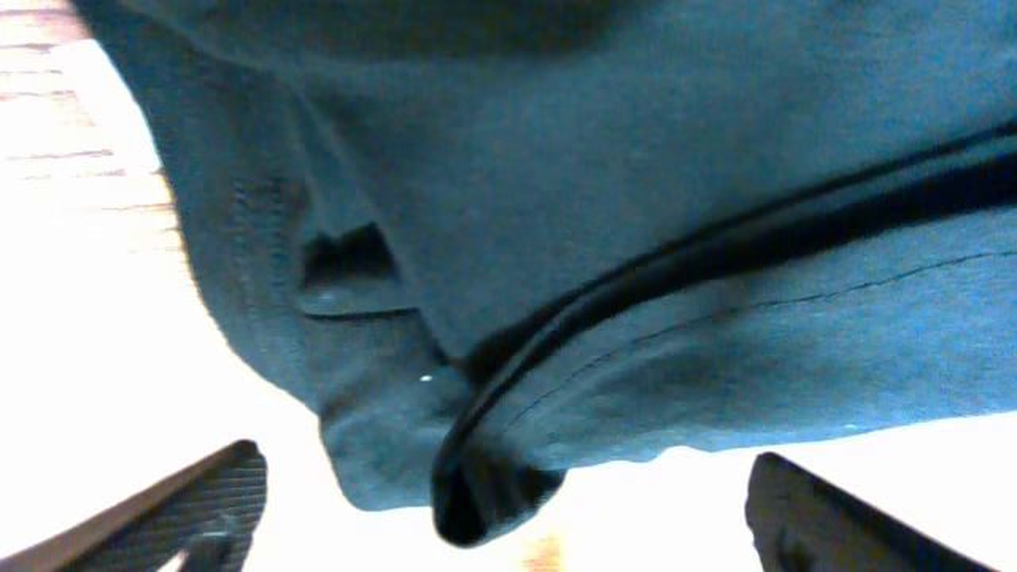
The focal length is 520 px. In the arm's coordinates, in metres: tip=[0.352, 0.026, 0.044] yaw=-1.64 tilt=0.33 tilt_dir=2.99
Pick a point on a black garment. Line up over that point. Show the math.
Black garment: pixel (595, 231)
Spot straight below the gripper: (512, 285)
Gap right in the image ≈ 0.019 m
Gap up in the image ≈ 0.014 m
Image right, in the arm's axes = (cos(yaw), sin(yaw)) = (cos(-1.64), sin(-1.64)) = (-0.069, -0.998)
Image up, in the arm's axes = (-sin(yaw), cos(yaw)) = (0.998, -0.069)
Move = gap right × image right + gap up × image up = 0.019 × (-0.069, -0.998) + 0.014 × (0.998, -0.069) = (0.013, -0.020) m
New position = tip + move = (0.352, 0.026) + (0.013, -0.020) = (0.365, 0.006) m
Distance to move = √(0.013² + (-0.020)²) = 0.024 m
Lined up already (within 0.02 m)? 0.024 ≥ 0.02, so no
